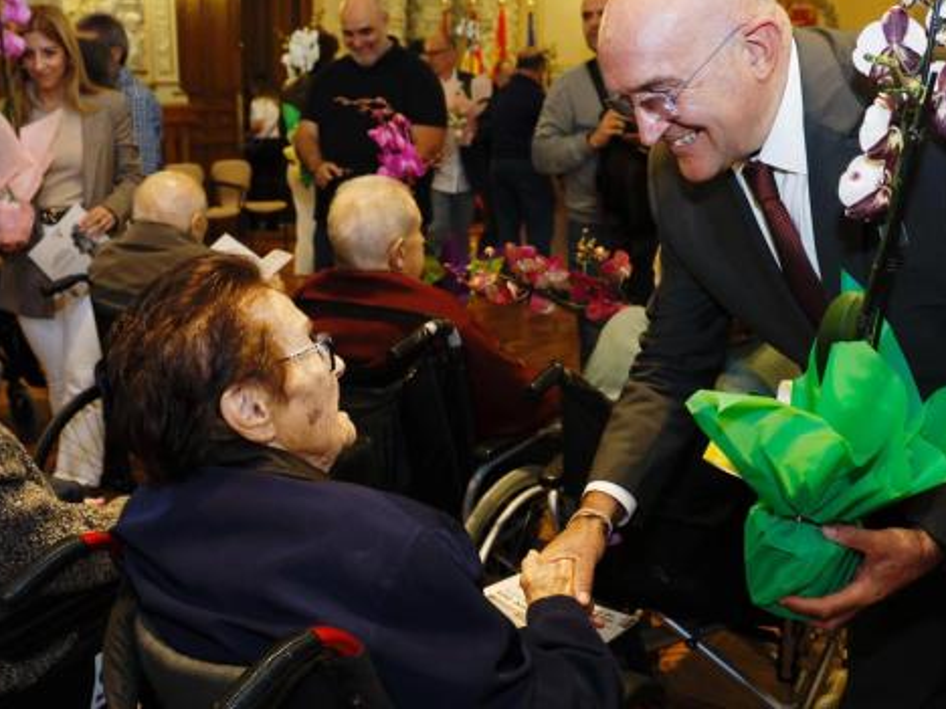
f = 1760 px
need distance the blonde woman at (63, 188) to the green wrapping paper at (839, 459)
It's about 3.36 m.

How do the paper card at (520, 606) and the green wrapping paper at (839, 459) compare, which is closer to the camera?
The green wrapping paper is closer to the camera.

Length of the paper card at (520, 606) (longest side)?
It measures roughly 0.22 m.

